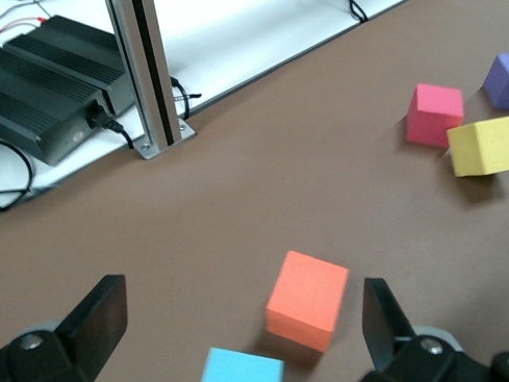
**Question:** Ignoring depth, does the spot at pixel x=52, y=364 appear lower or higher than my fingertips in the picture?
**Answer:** lower

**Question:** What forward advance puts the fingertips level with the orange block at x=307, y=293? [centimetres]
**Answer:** 19.5

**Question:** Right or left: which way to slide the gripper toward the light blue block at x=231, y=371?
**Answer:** left

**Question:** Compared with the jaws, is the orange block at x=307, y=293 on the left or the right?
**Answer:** right

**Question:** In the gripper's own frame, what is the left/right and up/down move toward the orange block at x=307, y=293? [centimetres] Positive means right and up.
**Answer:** (4.3, -8.8)

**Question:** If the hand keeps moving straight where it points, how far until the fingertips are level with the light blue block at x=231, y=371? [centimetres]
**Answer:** 14.5

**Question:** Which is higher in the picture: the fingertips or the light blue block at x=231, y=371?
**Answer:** the fingertips

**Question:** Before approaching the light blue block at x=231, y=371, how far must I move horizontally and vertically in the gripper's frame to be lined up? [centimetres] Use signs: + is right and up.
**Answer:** (-2.1, -13.0)

